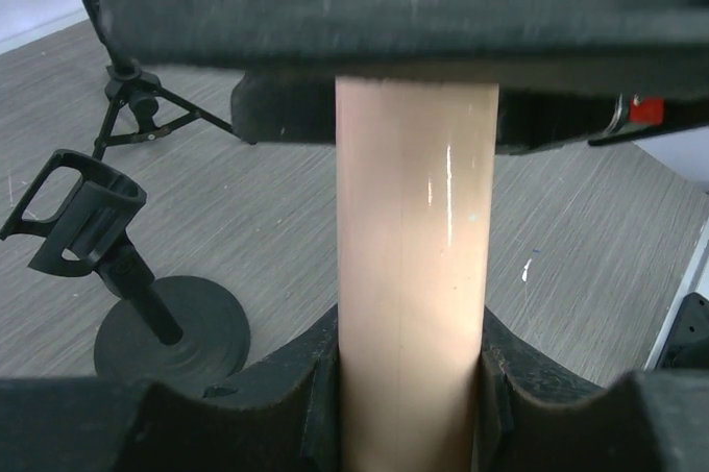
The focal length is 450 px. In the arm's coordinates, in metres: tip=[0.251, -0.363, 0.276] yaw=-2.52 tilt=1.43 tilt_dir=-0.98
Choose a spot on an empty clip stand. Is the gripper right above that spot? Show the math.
Empty clip stand: pixel (78, 214)
Going straight down, the gripper lands at: (408, 306)
Gap right in the picture ≈ -0.131 m
Gap up in the picture ≈ 0.046 m
Picture right, in the arm's axes = (cos(yaw), sin(yaw)) = (cos(-2.52), sin(-2.52)) = (-0.813, -0.582)
Picture up, in the arm's axes = (-sin(yaw), cos(yaw)) = (0.582, -0.813)
Move = gap right × picture right + gap up × picture up = -0.131 × (-0.813, -0.582) + 0.046 × (0.582, -0.813) = (0.133, 0.039) m
New position = tip + move = (0.251, -0.363) + (0.133, 0.039) = (0.384, -0.324) m
Distance to move = √(0.133² + 0.039²) = 0.139 m
Lined up (within 0.02 m)? 0.139 ≥ 0.02, so no
